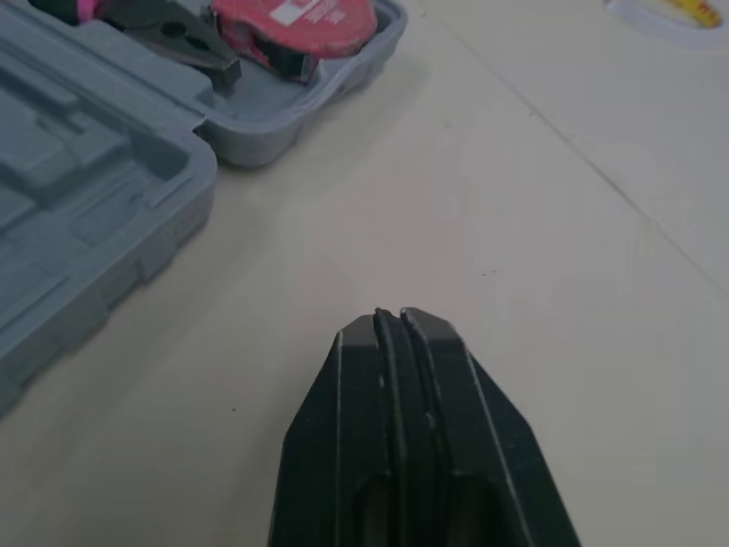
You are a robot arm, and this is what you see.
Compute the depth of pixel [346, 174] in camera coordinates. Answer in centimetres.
17.1 centimetres
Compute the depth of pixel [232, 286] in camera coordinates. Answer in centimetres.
13.6 centimetres
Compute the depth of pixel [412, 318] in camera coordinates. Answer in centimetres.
8.2 centimetres
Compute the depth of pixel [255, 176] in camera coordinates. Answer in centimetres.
16.1 centimetres
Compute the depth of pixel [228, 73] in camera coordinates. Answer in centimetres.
16.1 centimetres
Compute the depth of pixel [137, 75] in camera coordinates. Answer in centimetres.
14.7 centimetres
